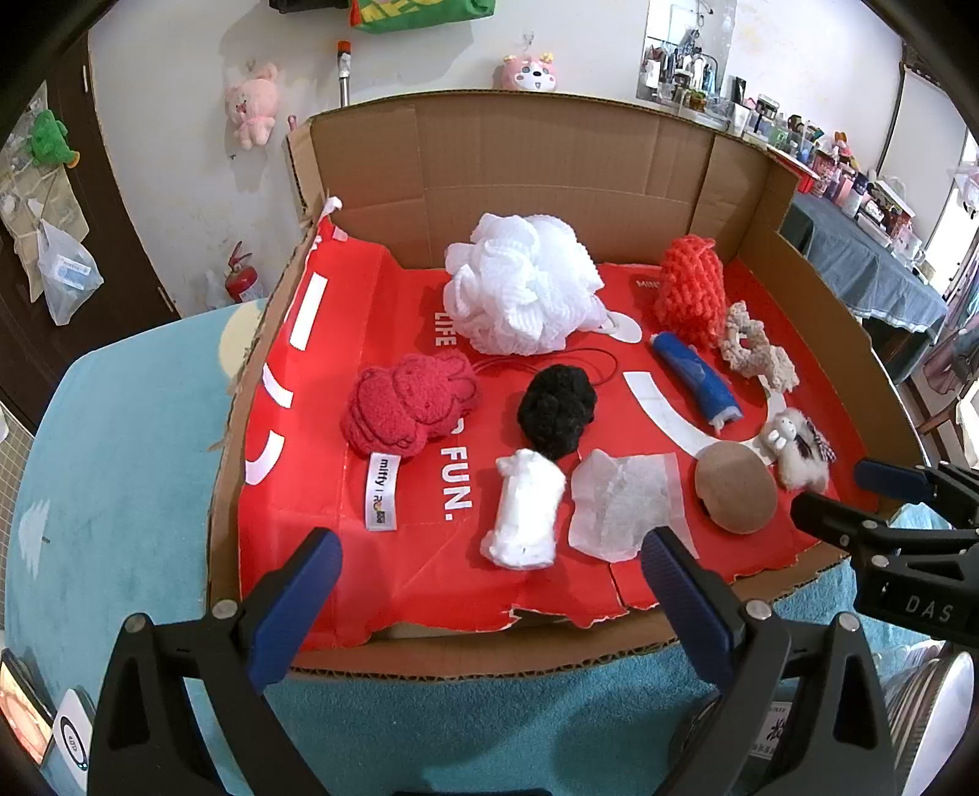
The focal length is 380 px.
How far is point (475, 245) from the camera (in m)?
0.193
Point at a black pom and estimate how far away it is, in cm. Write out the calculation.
Position in the image: (555, 410)
Endpoints: (526, 391), (585, 425)
Span in the image = sqrt((585 - 526)^2 + (425 - 391)^2) = 68 px
Real span: about 3.2 cm
Depth = focal length * real span / span in the image = 380 * 3.2 / 68 = 17.9 cm
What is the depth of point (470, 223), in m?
0.246
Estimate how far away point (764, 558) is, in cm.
15.0
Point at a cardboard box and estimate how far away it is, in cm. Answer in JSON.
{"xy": [416, 167], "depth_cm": 20.3}
